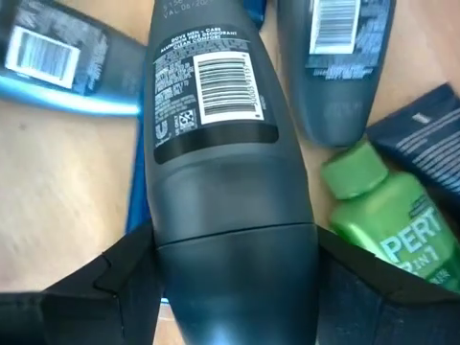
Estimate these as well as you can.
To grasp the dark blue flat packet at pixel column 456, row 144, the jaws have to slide right.
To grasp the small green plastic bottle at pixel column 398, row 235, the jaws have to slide right.
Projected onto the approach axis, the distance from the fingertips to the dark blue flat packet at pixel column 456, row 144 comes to two centimetres.
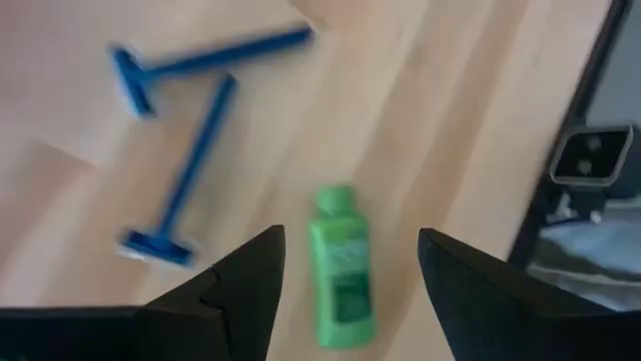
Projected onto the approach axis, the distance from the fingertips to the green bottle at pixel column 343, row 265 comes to seven centimetres.
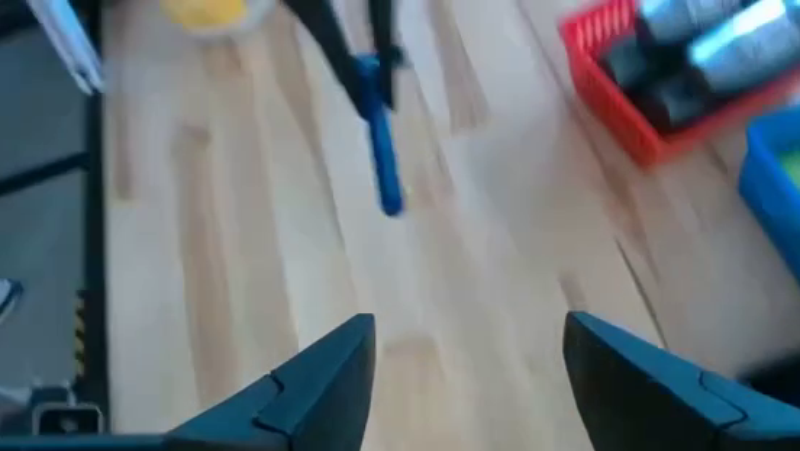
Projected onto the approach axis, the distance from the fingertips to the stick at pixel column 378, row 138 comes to thirteen centimetres.
